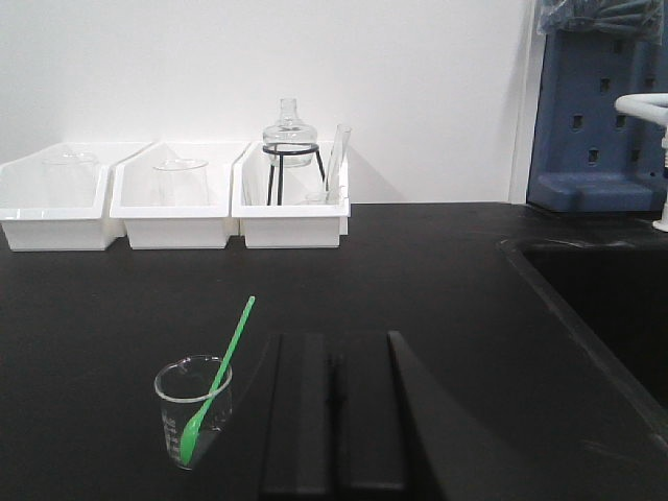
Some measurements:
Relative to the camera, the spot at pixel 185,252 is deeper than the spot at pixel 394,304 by 14.6 cm.
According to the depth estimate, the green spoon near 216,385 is 34.4 cm from the camera.
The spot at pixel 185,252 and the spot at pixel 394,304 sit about 30.7 cm from each other.
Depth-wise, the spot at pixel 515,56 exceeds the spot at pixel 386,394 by 72.9 cm.
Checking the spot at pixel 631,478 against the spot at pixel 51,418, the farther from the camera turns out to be the spot at pixel 51,418.
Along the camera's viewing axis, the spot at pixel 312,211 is 66.7 cm out.
